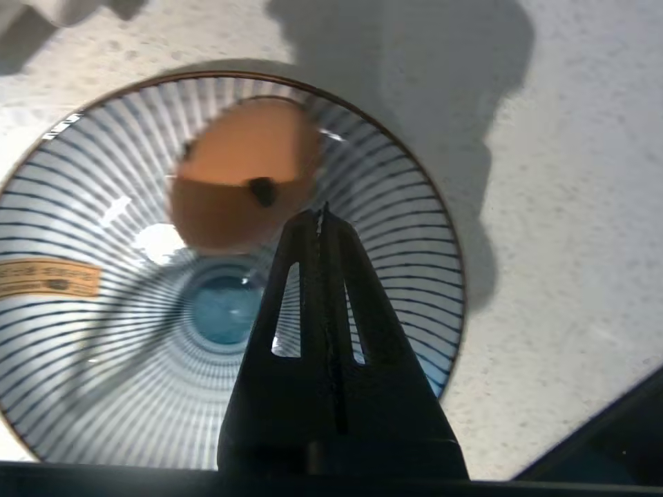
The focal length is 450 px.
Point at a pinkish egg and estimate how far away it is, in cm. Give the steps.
Pixel: (244, 173)
Endpoints: (181, 238), (308, 114)
Apparent span = sqrt((308 - 181)^2 + (238 - 114)^2) = 177 px
Actual span: about 6.8 cm
Depth = focal length * actual span / apparent span = 450 * 6.8 / 177 = 17.3 cm
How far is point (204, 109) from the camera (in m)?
0.166
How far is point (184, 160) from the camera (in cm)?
16.6
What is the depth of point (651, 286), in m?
0.215
